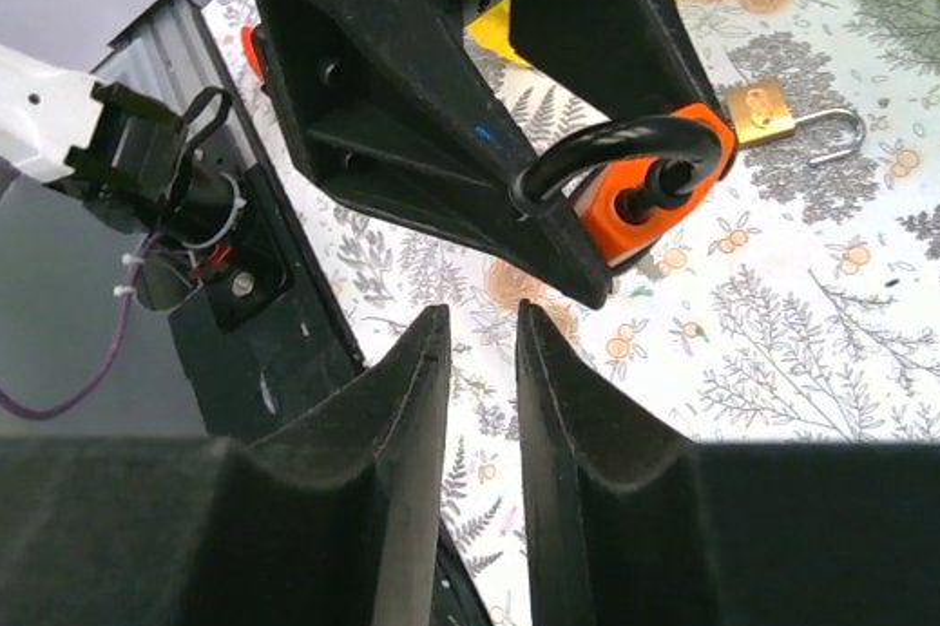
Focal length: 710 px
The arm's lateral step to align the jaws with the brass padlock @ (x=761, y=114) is 16cm to the right.
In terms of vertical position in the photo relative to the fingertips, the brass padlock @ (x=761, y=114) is further up.
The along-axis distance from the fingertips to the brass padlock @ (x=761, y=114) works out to 23cm.
